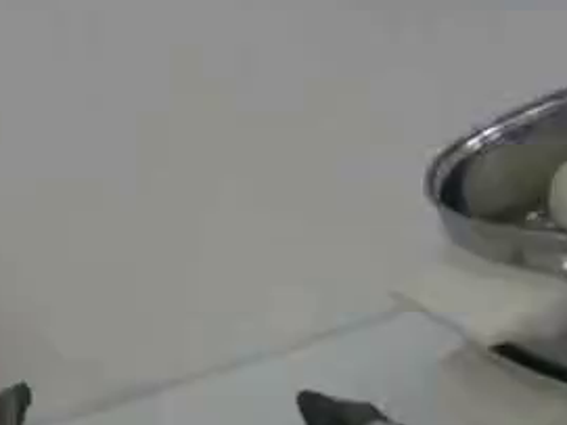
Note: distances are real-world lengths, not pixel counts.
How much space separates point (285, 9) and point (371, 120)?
0.447 feet

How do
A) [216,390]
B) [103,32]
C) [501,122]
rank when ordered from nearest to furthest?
[501,122] < [103,32] < [216,390]

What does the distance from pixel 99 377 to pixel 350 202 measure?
0.330 metres

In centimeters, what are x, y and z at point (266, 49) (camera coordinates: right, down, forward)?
(-1.9, -15.7, 68.1)

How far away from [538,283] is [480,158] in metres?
0.175

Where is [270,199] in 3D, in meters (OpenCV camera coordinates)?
(-0.015, -0.013, 0.718)

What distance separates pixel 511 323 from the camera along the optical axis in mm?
312

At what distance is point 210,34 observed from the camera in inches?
26.43

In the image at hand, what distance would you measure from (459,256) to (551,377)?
0.068 m

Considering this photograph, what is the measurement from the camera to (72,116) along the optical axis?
0.672 meters

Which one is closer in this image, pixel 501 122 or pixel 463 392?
pixel 463 392

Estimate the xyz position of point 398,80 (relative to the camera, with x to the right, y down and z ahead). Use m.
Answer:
(0.105, -0.126, 0.704)

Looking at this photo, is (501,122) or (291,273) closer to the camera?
(501,122)

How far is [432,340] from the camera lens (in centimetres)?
69.2

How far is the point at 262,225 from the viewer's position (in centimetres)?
72.3

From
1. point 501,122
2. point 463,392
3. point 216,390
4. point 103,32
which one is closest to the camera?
point 463,392

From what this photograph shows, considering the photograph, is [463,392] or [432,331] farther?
[432,331]

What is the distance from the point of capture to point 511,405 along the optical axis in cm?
35.7

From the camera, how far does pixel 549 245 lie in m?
0.318

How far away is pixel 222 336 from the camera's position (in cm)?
74.7

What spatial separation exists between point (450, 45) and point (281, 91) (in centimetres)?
16.1

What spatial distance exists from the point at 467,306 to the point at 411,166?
0.411 m

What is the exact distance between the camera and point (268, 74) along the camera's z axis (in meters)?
0.687
